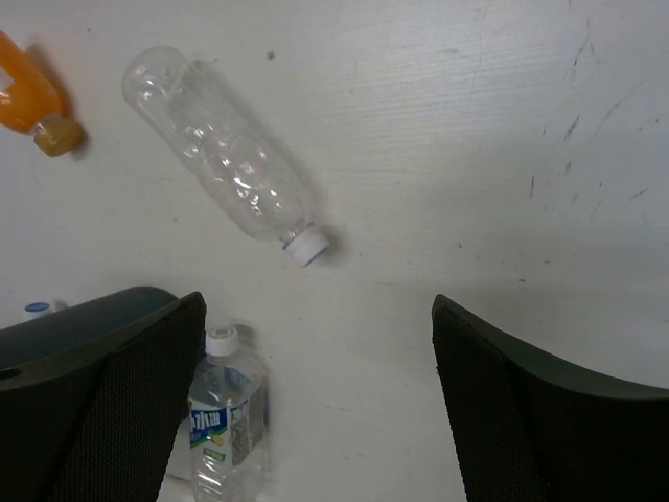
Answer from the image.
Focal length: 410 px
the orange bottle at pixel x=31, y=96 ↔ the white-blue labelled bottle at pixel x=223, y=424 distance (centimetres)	36.6
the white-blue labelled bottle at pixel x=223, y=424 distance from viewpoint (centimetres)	37.8
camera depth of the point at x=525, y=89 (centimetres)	27.4
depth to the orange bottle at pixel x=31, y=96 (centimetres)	39.5
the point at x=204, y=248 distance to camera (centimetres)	41.4
